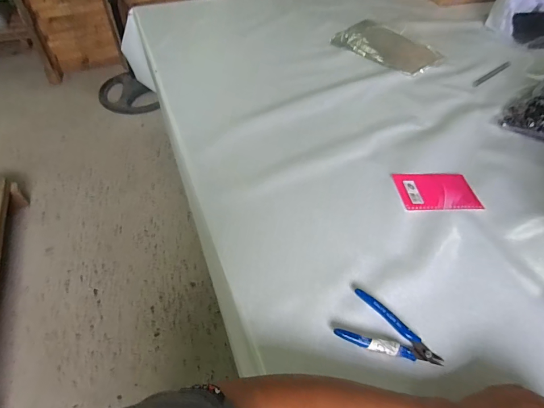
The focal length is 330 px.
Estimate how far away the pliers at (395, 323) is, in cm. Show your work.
Edges: (354, 288), (442, 365)
True size across the line of sight ≈ 14.1 cm
Size in the image = sqrt((442 - 354)^2 + (365 - 288)^2) = 117 px
Depth = focal length * true size / size in the image = 330 * 14.1 / 117 = 39.8 cm
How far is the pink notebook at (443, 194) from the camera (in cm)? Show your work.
Edges: (391, 175), (484, 208)
True size across the line of sight ≈ 16.7 cm
Size in the image = sqrt((484 - 391)^2 + (208 - 175)^2) = 99 px
Depth = focal length * true size / size in the image = 330 * 16.7 / 99 = 55.7 cm
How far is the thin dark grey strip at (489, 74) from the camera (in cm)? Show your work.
Edges: (472, 85), (510, 62)
True size across the line of sight ≈ 10.9 cm
Size in the image = sqrt((510 - 472)^2 + (85 - 62)^2) = 44 px
Depth = focal length * true size / size in the image = 330 * 10.9 / 44 = 81.8 cm
